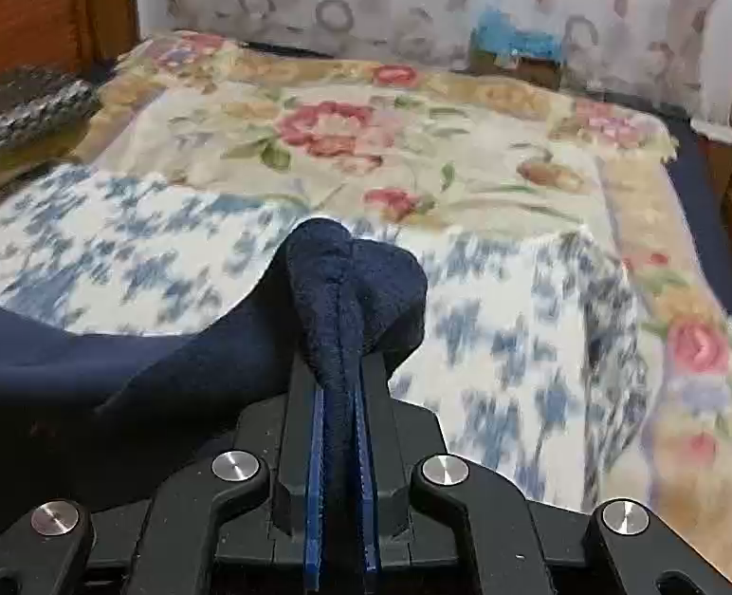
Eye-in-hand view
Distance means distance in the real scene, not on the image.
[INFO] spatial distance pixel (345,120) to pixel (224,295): 93 centimeters
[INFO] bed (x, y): (444,159)
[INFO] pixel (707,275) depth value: 88 centimeters
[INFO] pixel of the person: person not found
